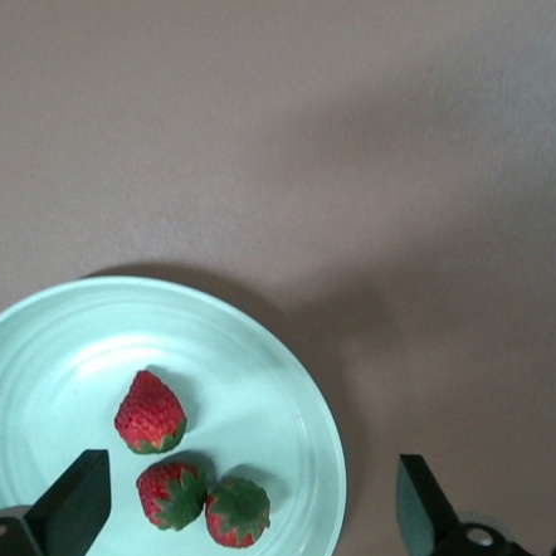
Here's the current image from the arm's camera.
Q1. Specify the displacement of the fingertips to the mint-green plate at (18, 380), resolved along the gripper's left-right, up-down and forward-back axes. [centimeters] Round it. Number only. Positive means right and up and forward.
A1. -12, 1, 8

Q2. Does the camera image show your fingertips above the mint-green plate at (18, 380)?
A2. no

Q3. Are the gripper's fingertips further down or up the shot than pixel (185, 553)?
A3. up

